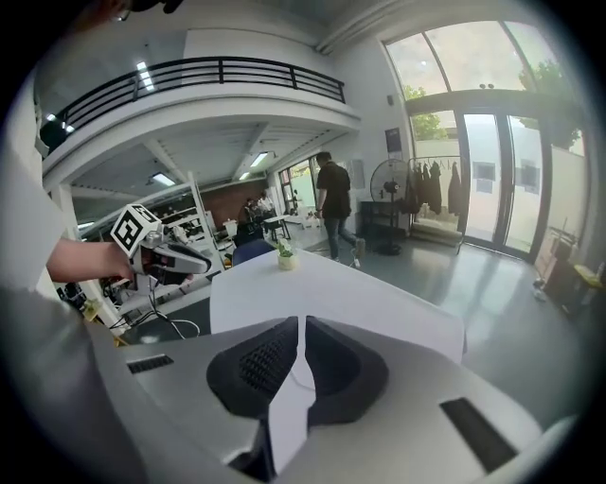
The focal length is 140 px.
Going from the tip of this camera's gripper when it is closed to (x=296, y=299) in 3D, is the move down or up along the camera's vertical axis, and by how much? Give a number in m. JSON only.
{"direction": "down", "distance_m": 0.178}

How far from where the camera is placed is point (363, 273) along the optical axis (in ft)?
2.184

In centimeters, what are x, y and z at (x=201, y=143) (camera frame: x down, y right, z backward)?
(-216.9, -213.8, -222.4)

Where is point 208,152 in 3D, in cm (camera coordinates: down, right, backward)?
(-232.4, -233.5, -277.8)

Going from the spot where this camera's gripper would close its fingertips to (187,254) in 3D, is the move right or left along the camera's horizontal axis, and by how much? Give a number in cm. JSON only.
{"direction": "left", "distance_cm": 24.6}

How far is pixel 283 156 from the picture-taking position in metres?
4.880

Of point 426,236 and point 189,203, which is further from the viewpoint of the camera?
point 189,203

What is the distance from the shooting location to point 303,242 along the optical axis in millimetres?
4077

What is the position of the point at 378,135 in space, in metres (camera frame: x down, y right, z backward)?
(-2.379, 1.622, -2.392)

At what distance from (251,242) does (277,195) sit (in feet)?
14.779

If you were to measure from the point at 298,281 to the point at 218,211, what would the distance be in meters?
5.686

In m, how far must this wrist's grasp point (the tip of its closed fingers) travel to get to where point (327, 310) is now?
0.454

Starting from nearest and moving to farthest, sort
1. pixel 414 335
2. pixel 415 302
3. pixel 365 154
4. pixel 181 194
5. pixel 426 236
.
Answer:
pixel 414 335 < pixel 415 302 < pixel 181 194 < pixel 426 236 < pixel 365 154

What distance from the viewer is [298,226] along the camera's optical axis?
18.447 feet

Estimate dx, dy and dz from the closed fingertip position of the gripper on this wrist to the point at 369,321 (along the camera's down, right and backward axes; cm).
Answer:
(20.2, 23.1, -31.2)

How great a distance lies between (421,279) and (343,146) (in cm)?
353.2

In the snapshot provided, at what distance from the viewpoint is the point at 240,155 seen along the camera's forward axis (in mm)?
3636

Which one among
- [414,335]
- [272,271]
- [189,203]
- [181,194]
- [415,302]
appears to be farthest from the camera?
[189,203]

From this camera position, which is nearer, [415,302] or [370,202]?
[415,302]

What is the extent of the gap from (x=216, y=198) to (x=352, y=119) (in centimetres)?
520.1

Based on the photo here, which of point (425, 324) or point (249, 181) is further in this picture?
point (249, 181)

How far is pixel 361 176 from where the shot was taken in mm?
3099

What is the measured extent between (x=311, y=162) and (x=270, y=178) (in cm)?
167.7

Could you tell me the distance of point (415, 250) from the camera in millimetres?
2170

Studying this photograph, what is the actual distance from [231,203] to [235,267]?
5.068 metres

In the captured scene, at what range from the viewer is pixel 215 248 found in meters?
1.881

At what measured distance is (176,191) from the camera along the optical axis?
146.4 cm
